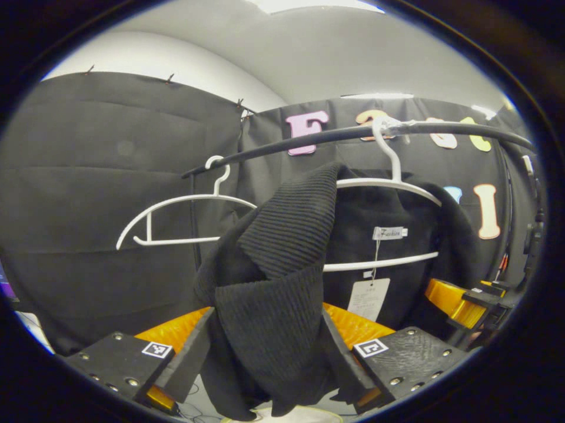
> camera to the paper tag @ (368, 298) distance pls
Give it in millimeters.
201
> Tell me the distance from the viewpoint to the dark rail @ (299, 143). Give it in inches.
9.7
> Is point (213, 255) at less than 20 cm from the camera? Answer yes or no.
Yes.
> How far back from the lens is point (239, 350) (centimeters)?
9.0
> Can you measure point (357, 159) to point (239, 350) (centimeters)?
109.8
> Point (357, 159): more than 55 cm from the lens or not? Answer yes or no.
Yes.
